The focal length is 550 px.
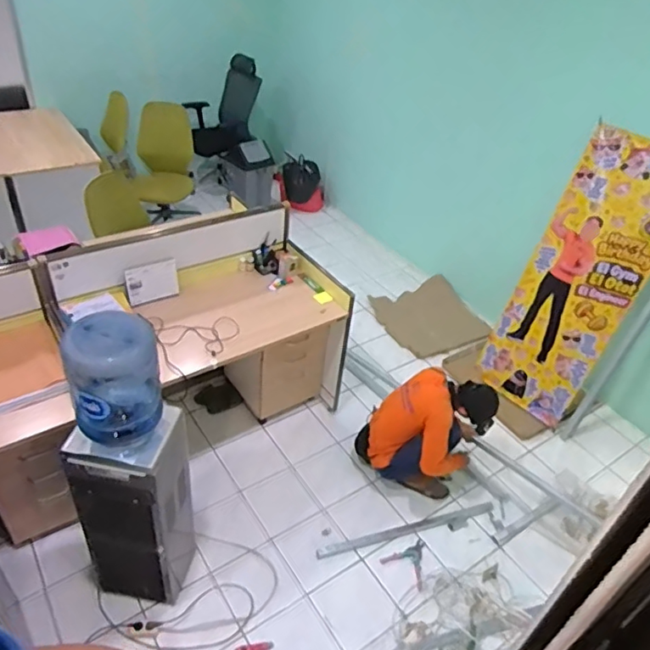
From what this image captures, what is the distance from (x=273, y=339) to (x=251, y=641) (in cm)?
126.0

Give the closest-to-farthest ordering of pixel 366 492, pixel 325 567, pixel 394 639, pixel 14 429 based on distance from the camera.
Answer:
pixel 14 429, pixel 394 639, pixel 325 567, pixel 366 492

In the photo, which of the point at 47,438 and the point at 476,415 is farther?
the point at 476,415

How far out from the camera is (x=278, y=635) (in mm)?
2280

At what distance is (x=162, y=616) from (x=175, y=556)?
269 mm

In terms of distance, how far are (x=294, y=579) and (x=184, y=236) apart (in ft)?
5.47

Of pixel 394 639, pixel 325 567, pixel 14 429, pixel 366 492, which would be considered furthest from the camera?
pixel 366 492

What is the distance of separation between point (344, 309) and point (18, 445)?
1.55 m

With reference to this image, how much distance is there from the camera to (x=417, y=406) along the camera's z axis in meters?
2.67

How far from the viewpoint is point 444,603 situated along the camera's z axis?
244.0 centimetres

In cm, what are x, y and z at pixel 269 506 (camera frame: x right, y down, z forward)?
(-27.9, 91.1, 275.6)

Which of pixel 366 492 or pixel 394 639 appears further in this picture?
pixel 366 492

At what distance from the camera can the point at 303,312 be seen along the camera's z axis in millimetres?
2783

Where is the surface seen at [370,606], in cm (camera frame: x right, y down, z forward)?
(19.8, 122.9, 239.5)

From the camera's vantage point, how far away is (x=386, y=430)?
2.75 metres

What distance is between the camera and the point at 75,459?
1760 mm

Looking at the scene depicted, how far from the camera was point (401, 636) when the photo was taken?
2.29m

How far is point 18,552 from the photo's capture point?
240.2 centimetres

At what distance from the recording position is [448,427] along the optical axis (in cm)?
258.4

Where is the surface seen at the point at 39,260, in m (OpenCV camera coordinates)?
(-1.226, -0.279, 2.354)

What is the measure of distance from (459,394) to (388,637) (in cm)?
108.8

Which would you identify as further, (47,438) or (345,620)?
(345,620)

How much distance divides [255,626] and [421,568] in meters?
0.79
